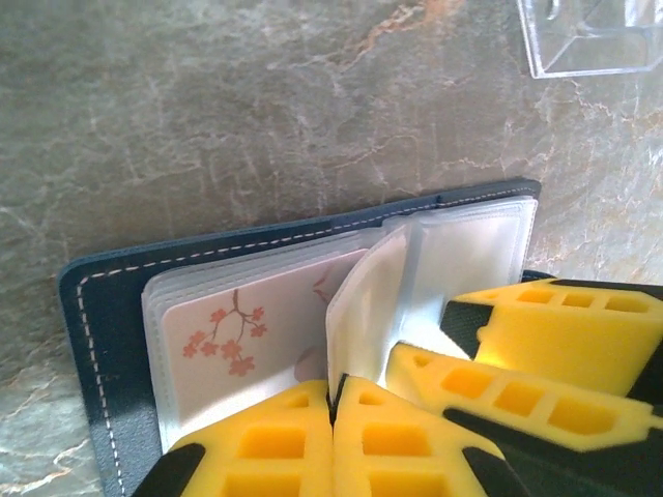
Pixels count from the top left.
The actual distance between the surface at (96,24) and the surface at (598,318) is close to 13 centimetres.
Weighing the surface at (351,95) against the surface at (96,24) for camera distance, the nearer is the surface at (96,24).
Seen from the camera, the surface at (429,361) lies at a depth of 11 centimetres.
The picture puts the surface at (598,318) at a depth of 11 centimetres.
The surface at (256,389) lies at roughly 10 centimetres from the camera.
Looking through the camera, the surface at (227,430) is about 7 centimetres away.
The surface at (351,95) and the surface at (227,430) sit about 8 centimetres from each other.
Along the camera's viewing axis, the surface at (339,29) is 9 centimetres out.
